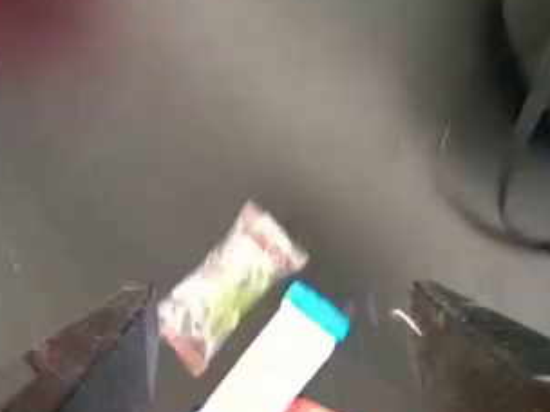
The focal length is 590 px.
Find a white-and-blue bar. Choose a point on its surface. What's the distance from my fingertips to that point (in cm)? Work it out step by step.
Where the fingertips would meet: pixel (288, 310), depth ≈ 10.9 cm
White-and-blue bar: pixel (266, 376), depth ≈ 27.9 cm
Forward = object depth - fingertip depth = 27.9 - 10.9 = 17.0 cm
Right of the fingertips ≈ 0.6 cm
Down from the fingertips ≈ 6.1 cm
Distance = sqrt(forward^2 + right^2 + down^2) = sqrt(17.0^2 + 0.6^2 + 6.1^2) = 18.1 cm
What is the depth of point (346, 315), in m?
0.28
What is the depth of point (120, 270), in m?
0.29
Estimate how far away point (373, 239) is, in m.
0.28
